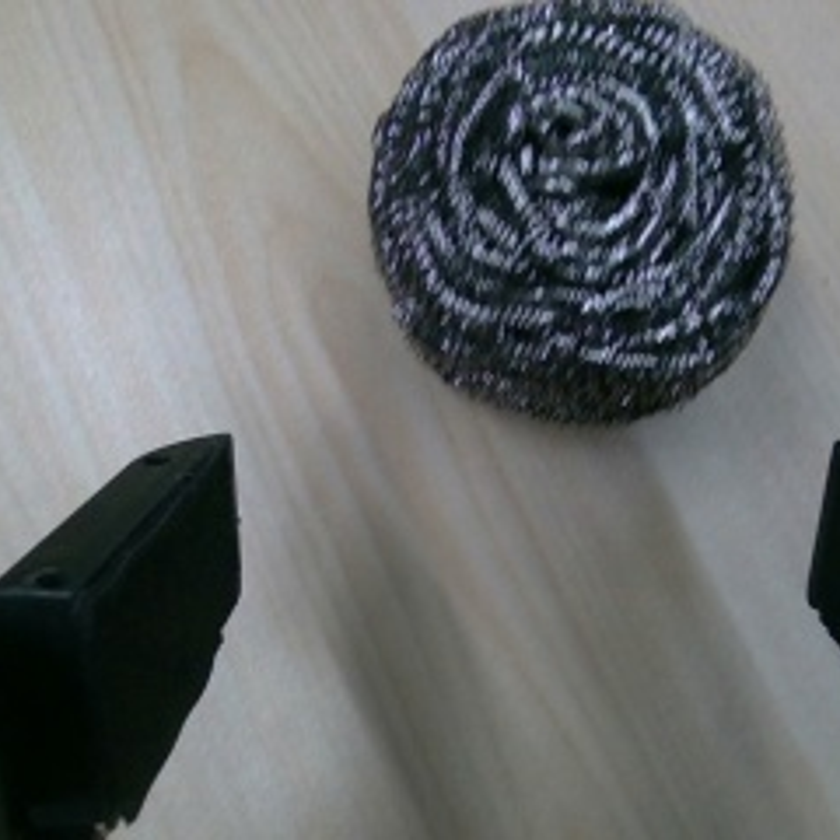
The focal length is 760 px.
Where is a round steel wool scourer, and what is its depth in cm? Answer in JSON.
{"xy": [582, 176], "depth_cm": 9.2}
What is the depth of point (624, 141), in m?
0.093
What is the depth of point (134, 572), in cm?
6.7
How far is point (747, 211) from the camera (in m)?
0.093
